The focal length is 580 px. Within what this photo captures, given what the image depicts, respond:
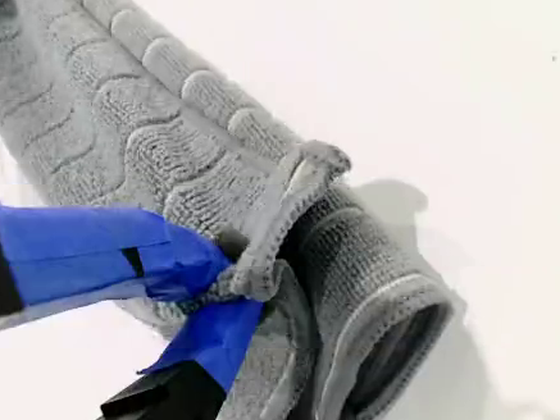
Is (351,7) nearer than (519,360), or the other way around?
(519,360)

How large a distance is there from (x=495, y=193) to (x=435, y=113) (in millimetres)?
26

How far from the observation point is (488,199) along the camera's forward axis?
5.49 inches

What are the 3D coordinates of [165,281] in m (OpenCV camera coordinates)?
(-0.021, 0.013, 0.106)

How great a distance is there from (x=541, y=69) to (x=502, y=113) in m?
0.01

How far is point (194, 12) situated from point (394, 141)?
97 millimetres

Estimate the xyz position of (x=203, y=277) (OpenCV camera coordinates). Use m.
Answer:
(-0.015, 0.013, 0.116)

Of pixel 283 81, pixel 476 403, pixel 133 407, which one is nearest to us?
pixel 133 407

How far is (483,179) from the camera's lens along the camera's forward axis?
0.460 feet

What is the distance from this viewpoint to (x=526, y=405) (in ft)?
0.44

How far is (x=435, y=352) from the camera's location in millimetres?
151

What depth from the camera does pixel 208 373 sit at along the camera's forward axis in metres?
0.10

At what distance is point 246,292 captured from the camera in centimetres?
12.1

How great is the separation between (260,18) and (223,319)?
4.43 inches

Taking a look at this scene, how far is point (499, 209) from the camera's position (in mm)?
138

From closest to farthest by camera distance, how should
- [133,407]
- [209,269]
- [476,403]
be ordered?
[133,407] → [209,269] → [476,403]

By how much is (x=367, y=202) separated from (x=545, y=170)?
0.162ft

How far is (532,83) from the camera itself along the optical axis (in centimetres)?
13.1

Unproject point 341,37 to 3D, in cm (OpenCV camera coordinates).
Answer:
(1.8, -5.0, 16.9)

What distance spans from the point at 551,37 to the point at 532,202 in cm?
3.7

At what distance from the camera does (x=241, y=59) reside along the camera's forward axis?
19.6cm

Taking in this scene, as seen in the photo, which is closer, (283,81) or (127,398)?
(127,398)
